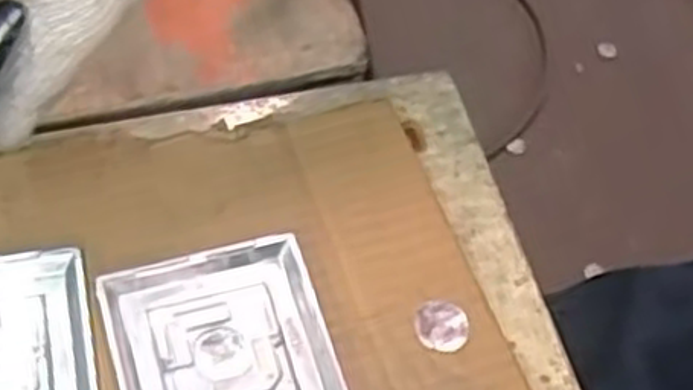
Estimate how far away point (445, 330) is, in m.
0.437
